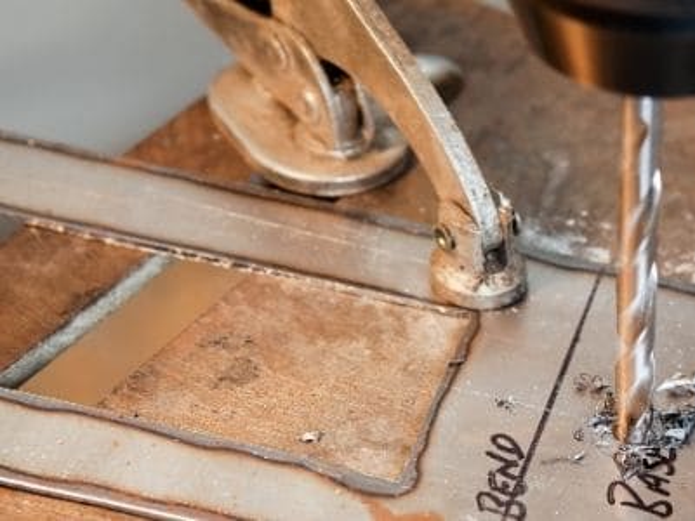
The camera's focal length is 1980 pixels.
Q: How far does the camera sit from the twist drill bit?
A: It's roughly 18.2 in from the lens.
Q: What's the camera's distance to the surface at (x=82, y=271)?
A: Looks like 22.0 in.
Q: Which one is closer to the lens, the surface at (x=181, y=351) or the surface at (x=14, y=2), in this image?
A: The surface at (x=181, y=351) is nearer.
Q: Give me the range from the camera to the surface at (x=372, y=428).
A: Looks like 20.0 in.
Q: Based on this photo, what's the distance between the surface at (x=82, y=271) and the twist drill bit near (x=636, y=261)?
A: They're about 7.2 in apart.
